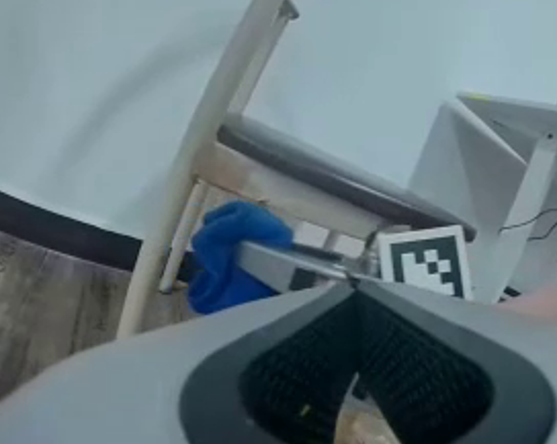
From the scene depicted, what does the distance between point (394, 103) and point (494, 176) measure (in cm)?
68.1

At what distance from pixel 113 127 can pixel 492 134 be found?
48.96 inches

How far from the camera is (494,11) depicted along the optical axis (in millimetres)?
744

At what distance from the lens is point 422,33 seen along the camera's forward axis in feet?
2.309

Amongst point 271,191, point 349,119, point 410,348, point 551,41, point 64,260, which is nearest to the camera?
point 410,348

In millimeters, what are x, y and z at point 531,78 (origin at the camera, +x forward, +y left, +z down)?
(938, -1075, -568)

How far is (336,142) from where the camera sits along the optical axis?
762mm

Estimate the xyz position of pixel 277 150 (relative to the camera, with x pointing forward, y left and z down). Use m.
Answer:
(0.286, 0.002, -0.066)

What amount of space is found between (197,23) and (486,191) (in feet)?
3.978

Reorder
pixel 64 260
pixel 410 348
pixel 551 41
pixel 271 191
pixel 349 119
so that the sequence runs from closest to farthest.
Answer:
pixel 410 348
pixel 271 191
pixel 64 260
pixel 349 119
pixel 551 41

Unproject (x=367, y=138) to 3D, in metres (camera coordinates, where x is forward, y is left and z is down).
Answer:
(0.790, -0.240, -0.224)

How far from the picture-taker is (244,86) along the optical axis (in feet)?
1.918

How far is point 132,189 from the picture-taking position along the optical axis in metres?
0.653

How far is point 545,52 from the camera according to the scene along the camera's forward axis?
2.994ft

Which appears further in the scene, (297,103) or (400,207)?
(297,103)

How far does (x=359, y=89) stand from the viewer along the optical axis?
2.359 feet

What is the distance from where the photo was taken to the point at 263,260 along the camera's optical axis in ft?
0.860

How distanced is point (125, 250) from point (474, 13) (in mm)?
1226

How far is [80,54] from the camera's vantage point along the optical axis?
505mm

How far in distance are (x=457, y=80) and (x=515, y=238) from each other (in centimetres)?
53.5

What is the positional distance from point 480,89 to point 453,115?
167 mm

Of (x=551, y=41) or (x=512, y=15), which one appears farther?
(x=551, y=41)
